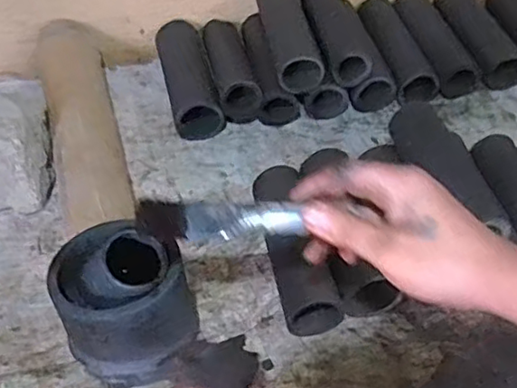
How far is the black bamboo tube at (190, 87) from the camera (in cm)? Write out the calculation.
Edge pixels: (170, 21), (206, 139)
Actual size ≈ 15.6 cm
Size in the image = sqrt((206 - 170)^2 + (139 - 21)^2) = 123 px
Focal length ≈ 610 px
Depth = focal length * actual size / size in the image = 610 * 15.6 / 123 = 77.4 cm
